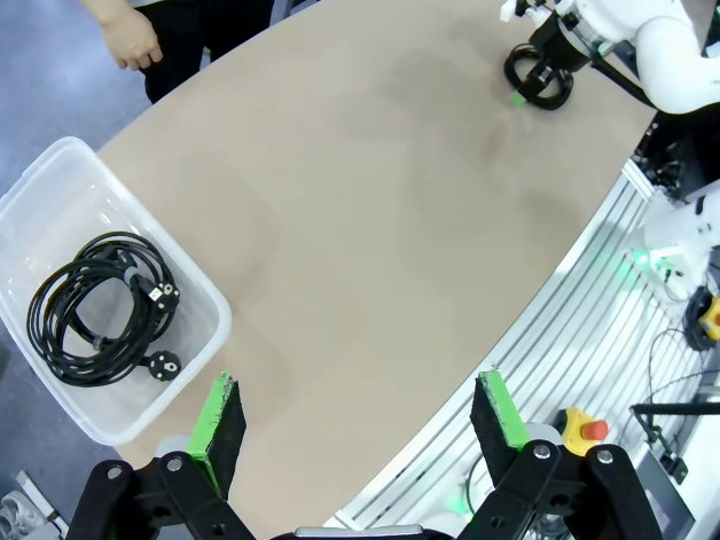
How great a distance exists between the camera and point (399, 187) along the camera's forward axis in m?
0.57

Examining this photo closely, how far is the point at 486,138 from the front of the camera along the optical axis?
618 mm

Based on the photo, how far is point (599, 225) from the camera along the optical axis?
0.80 m

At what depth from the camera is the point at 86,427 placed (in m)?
0.34

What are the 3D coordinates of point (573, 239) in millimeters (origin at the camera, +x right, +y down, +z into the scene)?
(342, -51, 605)

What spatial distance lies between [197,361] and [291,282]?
0.18 meters

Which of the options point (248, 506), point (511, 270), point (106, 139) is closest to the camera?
point (248, 506)

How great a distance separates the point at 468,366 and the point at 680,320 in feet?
2.20

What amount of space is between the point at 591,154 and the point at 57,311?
850mm

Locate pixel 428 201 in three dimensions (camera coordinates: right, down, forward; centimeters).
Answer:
(9.6, -9.7, 57.6)

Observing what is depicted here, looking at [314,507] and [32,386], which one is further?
[32,386]

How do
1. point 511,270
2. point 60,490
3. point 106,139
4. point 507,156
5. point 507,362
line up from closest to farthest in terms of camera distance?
1. point 511,270
2. point 507,156
3. point 507,362
4. point 60,490
5. point 106,139

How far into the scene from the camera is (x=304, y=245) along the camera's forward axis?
21.04 inches

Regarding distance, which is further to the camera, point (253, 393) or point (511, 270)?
point (511, 270)

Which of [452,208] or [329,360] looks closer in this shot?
[329,360]

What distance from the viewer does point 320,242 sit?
1.767 ft

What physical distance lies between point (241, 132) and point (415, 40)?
344 millimetres

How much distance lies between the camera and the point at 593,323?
74.5 centimetres

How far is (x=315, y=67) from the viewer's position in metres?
0.60

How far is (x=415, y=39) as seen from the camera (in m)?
0.64

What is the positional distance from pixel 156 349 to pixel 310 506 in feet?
0.91

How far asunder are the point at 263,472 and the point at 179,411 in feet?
0.42

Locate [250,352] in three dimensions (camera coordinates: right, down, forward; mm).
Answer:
(-135, 101, 494)
